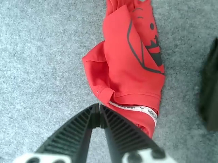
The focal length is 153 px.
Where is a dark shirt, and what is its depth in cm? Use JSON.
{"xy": [209, 92], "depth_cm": 24.2}
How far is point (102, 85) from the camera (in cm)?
20.9
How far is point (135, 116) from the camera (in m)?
0.211
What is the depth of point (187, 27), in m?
0.253
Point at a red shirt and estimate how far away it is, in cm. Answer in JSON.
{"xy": [131, 64], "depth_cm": 21.1}
